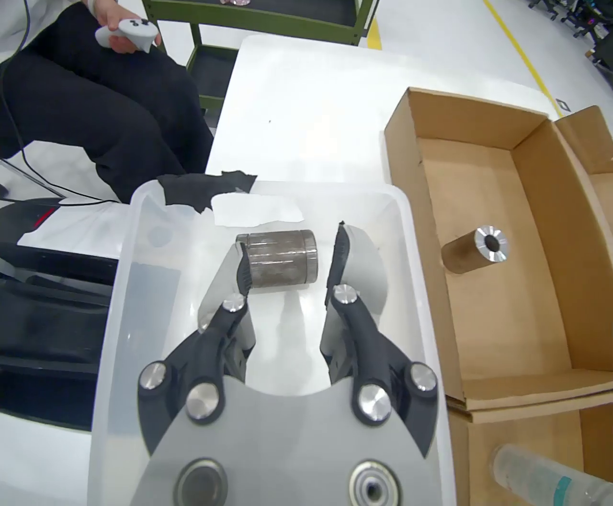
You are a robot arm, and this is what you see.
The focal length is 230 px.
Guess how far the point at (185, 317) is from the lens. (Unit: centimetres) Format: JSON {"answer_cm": 21.8}
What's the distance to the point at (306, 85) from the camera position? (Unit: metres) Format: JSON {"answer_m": 0.341}
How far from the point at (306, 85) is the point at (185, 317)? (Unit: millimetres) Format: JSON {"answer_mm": 356}
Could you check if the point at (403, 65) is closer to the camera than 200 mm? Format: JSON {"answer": false}
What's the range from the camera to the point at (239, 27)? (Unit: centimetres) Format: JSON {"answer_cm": 68.1}
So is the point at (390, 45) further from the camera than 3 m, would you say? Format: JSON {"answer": false}
